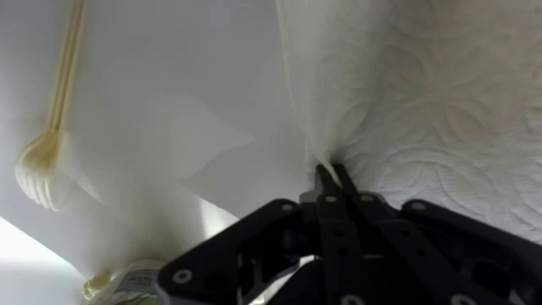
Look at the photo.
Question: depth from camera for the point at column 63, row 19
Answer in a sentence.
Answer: Seen from the camera, the point at column 63, row 19 lies at a depth of 17.1 centimeters.

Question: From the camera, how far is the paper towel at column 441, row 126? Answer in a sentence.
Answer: In camera coordinates, the paper towel at column 441, row 126 has a depth of 15.2 centimeters.

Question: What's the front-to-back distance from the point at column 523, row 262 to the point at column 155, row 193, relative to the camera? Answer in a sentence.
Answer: The camera's distance to the point at column 155, row 193 is greater than its distance to the point at column 523, row 262 by 10.8 centimeters.

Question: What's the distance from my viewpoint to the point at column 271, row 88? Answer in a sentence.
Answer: The distance from the camera to the point at column 271, row 88 is 16.1 centimeters.

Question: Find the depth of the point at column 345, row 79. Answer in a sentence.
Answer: The point at column 345, row 79 appears at a camera distance of 15.2 centimeters.

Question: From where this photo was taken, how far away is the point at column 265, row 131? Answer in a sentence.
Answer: The range from the camera to the point at column 265, row 131 is 17.1 centimeters.

